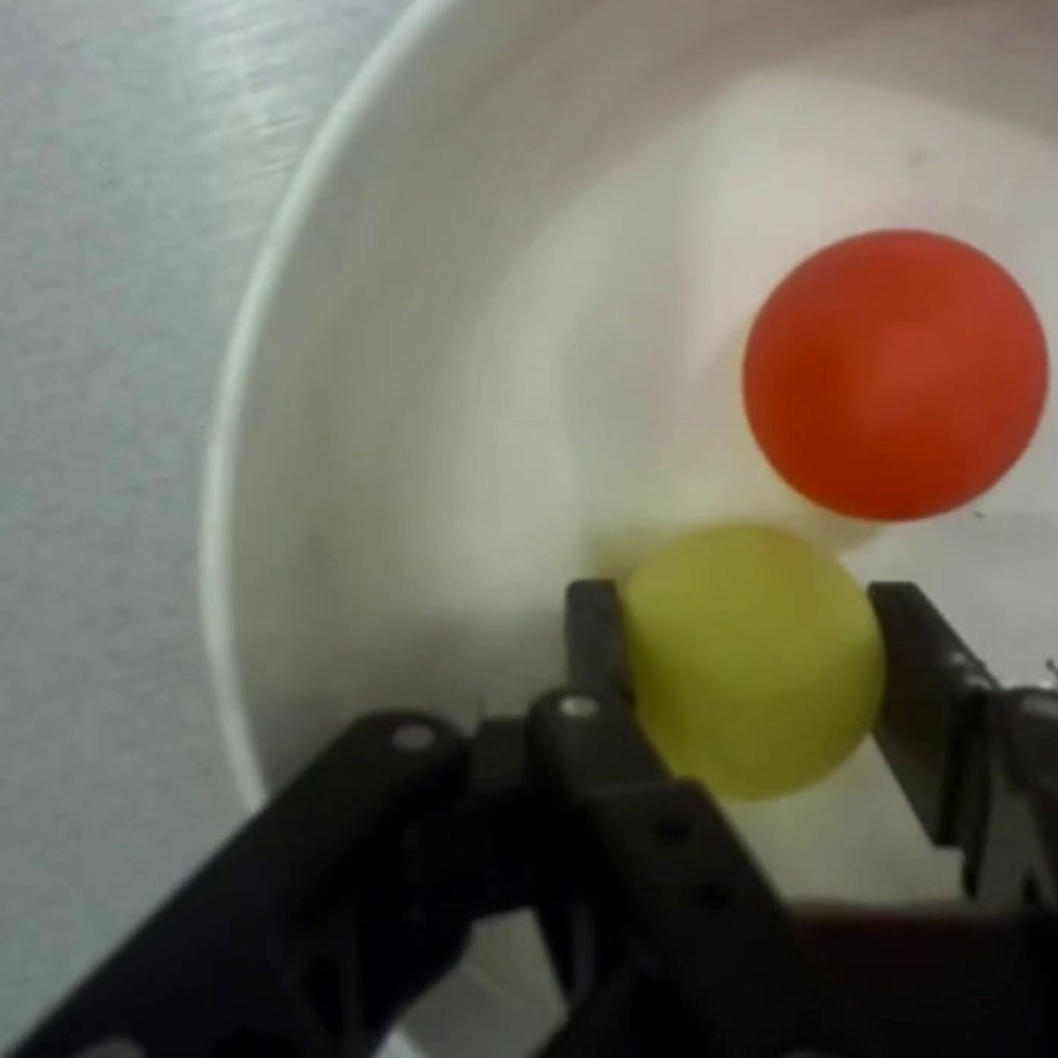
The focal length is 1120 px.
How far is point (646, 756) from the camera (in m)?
0.116
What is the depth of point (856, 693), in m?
0.151
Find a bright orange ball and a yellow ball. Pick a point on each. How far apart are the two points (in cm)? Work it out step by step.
Bright orange ball: pixel (896, 358), depth ≈ 14.7 cm
Yellow ball: pixel (752, 623), depth ≈ 15.4 cm
Offset in the image plane ≈ 3.9 cm
Depth offset = 15.4 − 14.7 = 0.7 cm
Straight-line distance = √(offset in the image plane² + depth offset²) = √(3.9² + 0.7²) = 4.0 cm
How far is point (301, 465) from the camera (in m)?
0.128
